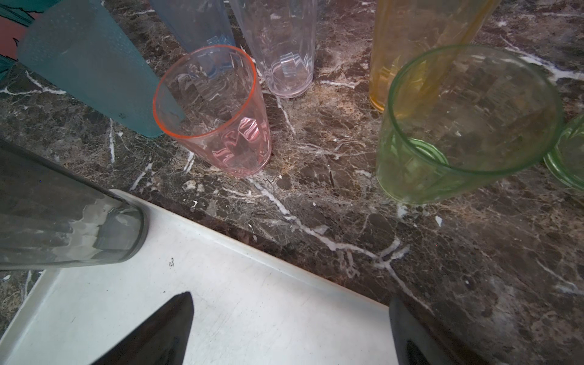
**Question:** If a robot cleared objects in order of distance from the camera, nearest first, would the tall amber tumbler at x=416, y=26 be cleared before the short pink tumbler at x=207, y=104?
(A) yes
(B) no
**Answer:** A

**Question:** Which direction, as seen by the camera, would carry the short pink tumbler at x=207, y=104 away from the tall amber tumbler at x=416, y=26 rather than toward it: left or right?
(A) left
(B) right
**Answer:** A

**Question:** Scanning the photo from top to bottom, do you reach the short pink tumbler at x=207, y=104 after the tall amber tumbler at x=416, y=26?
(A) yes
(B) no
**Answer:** A

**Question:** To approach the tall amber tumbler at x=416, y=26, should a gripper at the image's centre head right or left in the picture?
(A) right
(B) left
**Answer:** A

